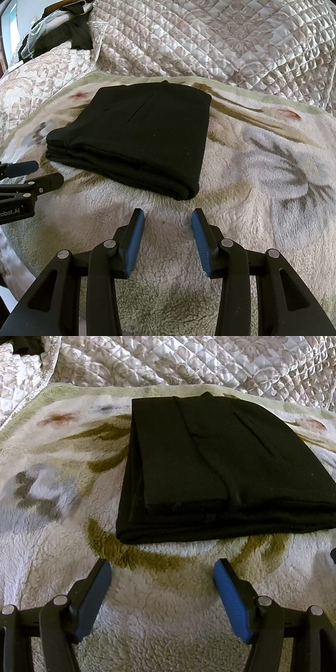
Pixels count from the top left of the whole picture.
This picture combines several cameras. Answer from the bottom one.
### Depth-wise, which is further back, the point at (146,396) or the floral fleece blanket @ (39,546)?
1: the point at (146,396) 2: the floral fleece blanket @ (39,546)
1

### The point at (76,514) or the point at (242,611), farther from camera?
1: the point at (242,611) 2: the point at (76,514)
2

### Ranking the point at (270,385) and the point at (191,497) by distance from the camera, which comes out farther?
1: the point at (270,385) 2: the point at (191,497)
1

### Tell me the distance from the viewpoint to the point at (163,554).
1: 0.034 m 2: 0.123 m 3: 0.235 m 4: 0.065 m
2

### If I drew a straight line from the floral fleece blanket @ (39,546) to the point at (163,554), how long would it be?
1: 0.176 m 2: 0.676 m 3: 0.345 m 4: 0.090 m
4

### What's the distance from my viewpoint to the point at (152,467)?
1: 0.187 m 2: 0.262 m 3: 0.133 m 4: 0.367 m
3

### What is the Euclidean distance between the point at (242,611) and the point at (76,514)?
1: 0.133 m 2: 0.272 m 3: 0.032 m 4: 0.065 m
1

